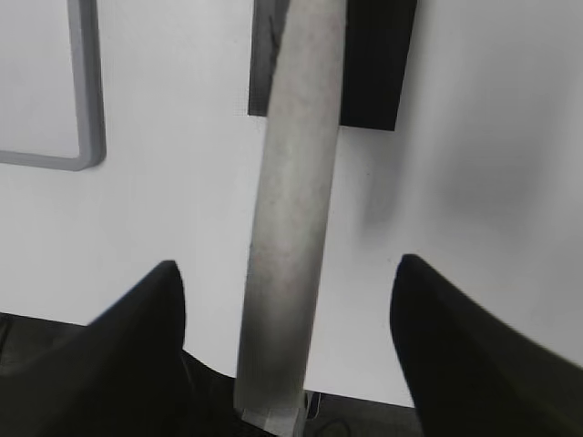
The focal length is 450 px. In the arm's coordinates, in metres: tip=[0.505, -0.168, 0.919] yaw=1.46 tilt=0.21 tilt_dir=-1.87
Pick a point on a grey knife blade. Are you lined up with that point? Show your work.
Grey knife blade: pixel (291, 228)
Going straight down, the gripper lands at: (289, 295)
Gap right in the image ~ 0.002 m
Gap up in the image ~ 0.023 m
Image right, in the arm's axes = (cos(yaw), sin(yaw)) = (cos(1.46), sin(1.46)) = (0.111, 0.994)
Image up, in the arm's axes = (-sin(yaw), cos(yaw)) = (-0.994, 0.111)
Move = gap right * image right + gap up * image up = 0.002 * (0.111, 0.994) + 0.023 * (-0.994, 0.111) = (-0.023, 0.005) m
New position = tip + move = (0.505, -0.168) + (-0.023, 0.005) = (0.482, -0.163) m
Distance to move = sqrt((-0.023)**2 + 0.005**2) = 0.024 m
Lined up (within 0.02 m)? 0.024 >= 0.02, so no
